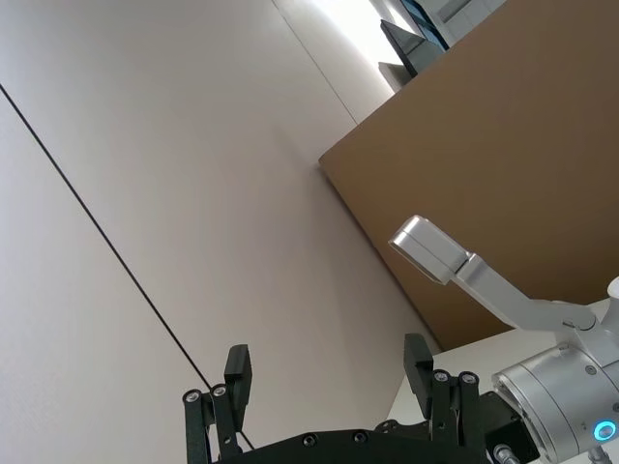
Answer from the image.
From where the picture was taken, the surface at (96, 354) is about 17 inches away.
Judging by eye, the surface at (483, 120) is 29 inches from the camera.
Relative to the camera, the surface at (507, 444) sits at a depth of 8 inches.
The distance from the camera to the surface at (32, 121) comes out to 19 inches.
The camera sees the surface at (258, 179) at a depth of 30 inches.
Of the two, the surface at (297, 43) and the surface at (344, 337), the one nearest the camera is the surface at (344, 337).
